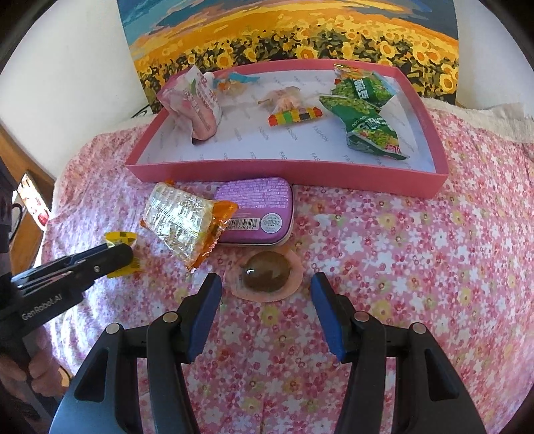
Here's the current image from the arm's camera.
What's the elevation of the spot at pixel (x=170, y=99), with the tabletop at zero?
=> 6.7 centimetres.
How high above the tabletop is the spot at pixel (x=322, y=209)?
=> 0.0 centimetres.
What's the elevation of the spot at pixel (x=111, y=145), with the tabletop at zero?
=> 1.9 centimetres.
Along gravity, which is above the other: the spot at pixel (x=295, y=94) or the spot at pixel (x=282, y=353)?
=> The spot at pixel (x=295, y=94).
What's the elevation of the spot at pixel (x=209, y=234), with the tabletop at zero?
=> 2.9 centimetres.
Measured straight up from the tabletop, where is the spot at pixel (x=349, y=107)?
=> 3.6 centimetres.
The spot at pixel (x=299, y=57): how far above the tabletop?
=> 3.8 centimetres.
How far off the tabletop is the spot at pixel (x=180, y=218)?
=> 2.9 centimetres.
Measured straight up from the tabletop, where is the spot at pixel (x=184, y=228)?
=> 2.8 centimetres.
